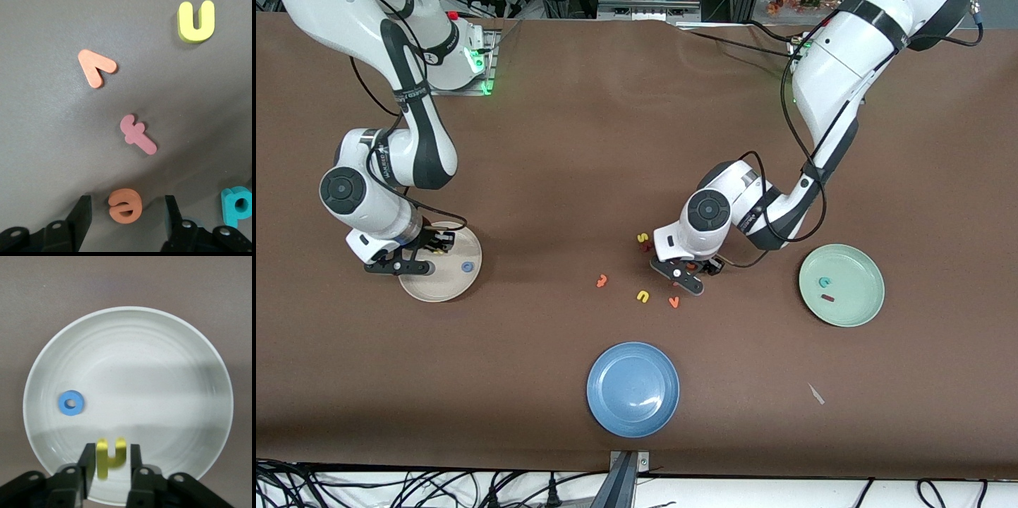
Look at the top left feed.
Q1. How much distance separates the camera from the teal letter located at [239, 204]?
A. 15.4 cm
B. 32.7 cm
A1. A. 15.4 cm

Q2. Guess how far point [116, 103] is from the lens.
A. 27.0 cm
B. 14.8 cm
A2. B. 14.8 cm

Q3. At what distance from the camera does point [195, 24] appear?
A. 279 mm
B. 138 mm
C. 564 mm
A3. B. 138 mm

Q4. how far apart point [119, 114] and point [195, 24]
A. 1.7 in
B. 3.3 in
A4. B. 3.3 in

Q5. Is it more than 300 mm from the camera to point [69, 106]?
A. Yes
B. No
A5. B. No

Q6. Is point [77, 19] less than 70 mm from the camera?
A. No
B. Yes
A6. A. No

